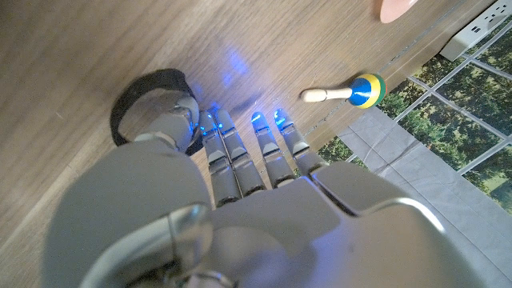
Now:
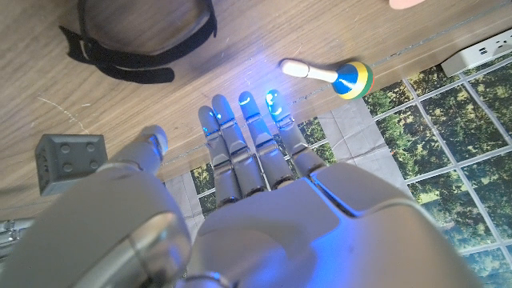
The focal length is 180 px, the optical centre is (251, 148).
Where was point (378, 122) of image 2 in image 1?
[400, 123]
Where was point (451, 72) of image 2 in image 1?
[453, 56]
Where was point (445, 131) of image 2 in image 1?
[476, 109]
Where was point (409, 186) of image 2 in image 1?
[465, 176]
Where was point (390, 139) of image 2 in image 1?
[421, 134]
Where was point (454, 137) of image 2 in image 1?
[490, 112]
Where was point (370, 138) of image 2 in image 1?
[399, 140]
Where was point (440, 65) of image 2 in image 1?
[439, 54]
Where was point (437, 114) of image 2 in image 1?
[458, 96]
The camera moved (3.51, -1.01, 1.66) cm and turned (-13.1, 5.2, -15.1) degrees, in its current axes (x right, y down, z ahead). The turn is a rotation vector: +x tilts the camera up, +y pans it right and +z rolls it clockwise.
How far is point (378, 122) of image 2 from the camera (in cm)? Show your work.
In image 1: (400, 123)
Lens distortion: small
Without the rotation = (400, 123) rotated by (13.1, -5.2, 15.1) degrees = (385, 120)
Shift in x = 385 - 378 = 7 px, too small to triangulate
Estimated depth: about 57.4 cm
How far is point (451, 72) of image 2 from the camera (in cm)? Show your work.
In image 1: (453, 56)
Lens distortion: small, but non-square pixels can throw off triangulation
Estimated depth: about 51.0 cm
